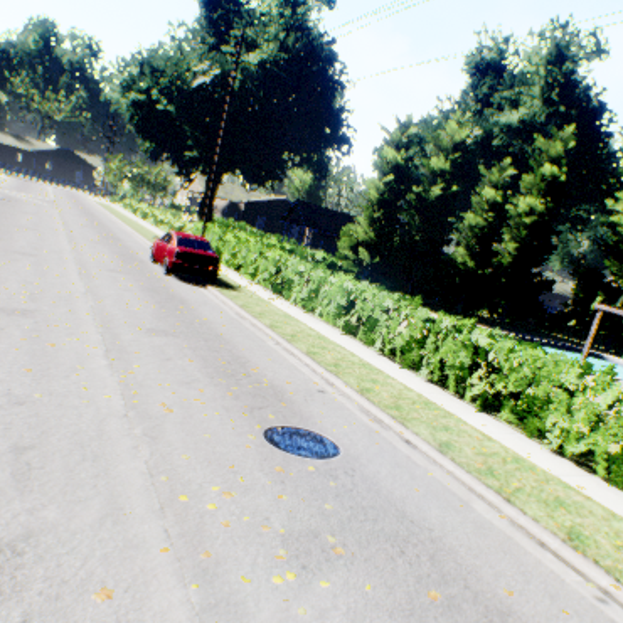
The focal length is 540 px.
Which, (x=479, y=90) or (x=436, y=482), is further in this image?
(x=479, y=90)

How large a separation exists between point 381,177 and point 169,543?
3621cm

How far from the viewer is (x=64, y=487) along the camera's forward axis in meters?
5.13

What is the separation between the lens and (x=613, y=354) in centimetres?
4325

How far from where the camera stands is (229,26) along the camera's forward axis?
47.9 metres

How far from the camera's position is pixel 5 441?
18.9 ft

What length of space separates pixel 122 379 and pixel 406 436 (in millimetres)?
4644

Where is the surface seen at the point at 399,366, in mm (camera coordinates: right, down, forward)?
(2461, 1550, 14556)

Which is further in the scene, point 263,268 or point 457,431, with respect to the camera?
point 263,268

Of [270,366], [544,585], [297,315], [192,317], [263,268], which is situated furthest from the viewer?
[263,268]

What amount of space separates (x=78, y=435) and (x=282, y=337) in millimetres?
8371

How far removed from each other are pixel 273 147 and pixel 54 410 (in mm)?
47849

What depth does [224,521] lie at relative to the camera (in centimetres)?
512

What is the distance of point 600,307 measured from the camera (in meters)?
19.8

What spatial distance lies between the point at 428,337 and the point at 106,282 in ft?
31.6

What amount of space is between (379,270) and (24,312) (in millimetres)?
30608

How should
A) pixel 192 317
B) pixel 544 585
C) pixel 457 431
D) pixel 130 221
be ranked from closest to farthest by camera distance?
pixel 544 585 → pixel 457 431 → pixel 192 317 → pixel 130 221

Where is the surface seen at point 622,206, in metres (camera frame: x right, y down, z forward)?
(25.81, -8.57, 43.82)

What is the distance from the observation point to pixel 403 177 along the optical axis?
38418 millimetres

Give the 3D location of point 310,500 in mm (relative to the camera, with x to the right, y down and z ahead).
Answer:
(1, 2160, 5924)

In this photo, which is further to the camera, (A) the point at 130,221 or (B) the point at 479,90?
(B) the point at 479,90

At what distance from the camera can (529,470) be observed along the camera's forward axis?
27.6 ft

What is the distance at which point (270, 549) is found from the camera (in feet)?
15.8
